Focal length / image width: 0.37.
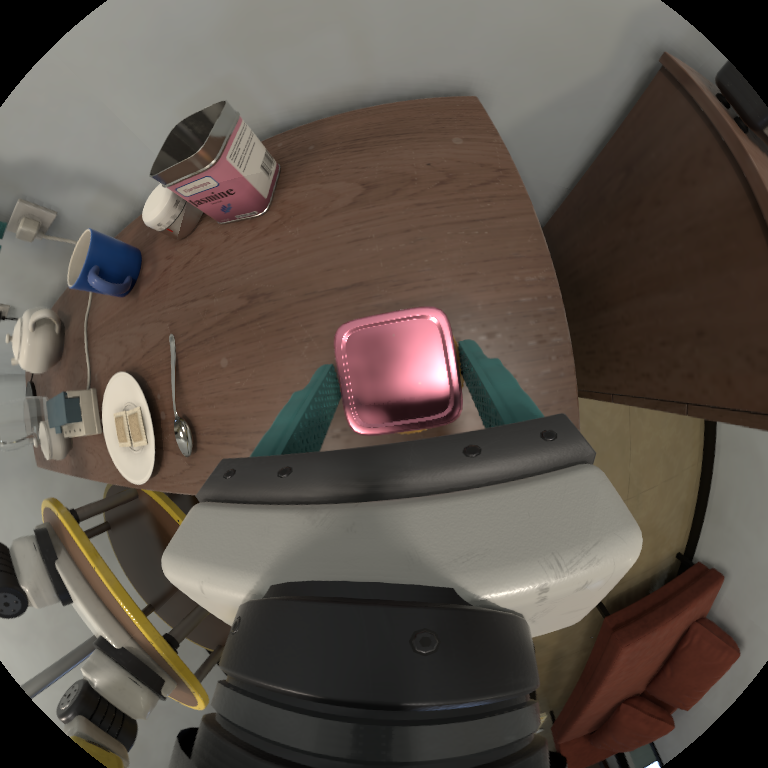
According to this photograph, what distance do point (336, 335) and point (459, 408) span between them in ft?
0.30

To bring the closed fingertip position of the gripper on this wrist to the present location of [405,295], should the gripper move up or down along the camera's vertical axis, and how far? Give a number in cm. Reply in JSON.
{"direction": "up", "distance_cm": 6.2}

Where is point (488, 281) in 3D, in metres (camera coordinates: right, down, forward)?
(0.086, -0.085, 0.215)

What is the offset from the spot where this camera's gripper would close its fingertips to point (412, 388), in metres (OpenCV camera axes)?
(0.009, 0.013, -0.010)

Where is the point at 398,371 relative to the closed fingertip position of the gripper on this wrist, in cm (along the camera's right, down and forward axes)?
(0.0, 0.2, -0.9)

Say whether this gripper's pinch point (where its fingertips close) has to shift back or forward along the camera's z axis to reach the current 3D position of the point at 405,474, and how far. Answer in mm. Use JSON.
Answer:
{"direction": "back", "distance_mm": 121}

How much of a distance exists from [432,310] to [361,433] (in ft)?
0.29

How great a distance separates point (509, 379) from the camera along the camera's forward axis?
11.5cm

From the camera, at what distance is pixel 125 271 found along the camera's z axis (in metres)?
0.24

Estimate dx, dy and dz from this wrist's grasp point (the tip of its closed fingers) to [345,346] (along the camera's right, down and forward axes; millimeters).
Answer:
(-34, -14, -4)

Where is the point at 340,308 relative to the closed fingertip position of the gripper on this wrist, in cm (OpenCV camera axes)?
(-4.6, -5.4, 4.8)

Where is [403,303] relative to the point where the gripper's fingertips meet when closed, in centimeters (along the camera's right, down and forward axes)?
(0.7, -5.6, 4.0)

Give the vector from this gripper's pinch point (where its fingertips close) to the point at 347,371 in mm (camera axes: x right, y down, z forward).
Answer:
(-32, 2, -4)

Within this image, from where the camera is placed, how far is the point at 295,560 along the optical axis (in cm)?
4.6

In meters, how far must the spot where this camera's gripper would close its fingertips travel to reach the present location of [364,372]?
0.02

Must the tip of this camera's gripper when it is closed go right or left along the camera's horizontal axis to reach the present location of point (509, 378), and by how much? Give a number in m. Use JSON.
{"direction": "right", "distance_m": 0.046}

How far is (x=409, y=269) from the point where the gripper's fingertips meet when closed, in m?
0.09

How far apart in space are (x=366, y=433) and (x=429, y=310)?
8.7cm

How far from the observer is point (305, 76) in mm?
166

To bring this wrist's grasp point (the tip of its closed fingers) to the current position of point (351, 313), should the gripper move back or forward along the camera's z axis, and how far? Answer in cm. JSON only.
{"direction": "forward", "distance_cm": 4.7}
